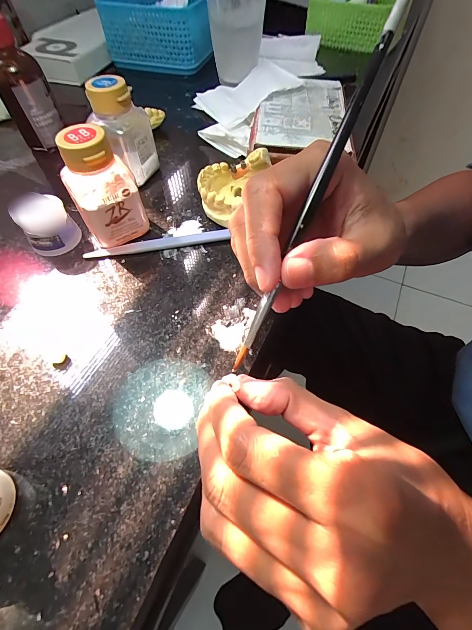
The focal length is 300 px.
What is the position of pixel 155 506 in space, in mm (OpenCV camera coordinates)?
(-37, 88, 138)

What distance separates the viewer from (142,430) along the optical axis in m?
0.156

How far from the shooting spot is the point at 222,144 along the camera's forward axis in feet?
0.964

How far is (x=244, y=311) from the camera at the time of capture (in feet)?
0.642

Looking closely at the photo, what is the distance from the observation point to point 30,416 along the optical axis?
160mm

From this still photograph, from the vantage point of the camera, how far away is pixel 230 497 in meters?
0.109

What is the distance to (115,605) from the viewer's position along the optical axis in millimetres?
120

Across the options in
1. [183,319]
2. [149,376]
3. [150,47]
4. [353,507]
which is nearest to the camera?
[353,507]

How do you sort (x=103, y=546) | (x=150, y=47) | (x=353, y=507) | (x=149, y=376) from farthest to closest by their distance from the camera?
(x=150, y=47)
(x=149, y=376)
(x=103, y=546)
(x=353, y=507)

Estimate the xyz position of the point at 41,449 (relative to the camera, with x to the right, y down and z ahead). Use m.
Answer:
(-0.098, 0.068, 0.152)

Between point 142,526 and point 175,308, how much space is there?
0.385 feet

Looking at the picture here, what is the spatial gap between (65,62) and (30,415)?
430 millimetres

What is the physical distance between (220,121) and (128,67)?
0.710ft

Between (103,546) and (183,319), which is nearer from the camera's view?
(103,546)

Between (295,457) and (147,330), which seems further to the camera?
(147,330)

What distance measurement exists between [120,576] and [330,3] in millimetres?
685

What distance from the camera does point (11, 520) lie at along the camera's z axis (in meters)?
0.135

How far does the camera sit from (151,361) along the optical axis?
177mm

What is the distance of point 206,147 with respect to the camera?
0.310 meters

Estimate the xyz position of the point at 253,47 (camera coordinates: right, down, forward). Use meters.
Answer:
(0.021, -0.308, 0.346)

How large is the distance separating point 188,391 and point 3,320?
0.433ft

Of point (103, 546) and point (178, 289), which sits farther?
point (178, 289)

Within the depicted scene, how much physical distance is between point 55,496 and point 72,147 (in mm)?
184
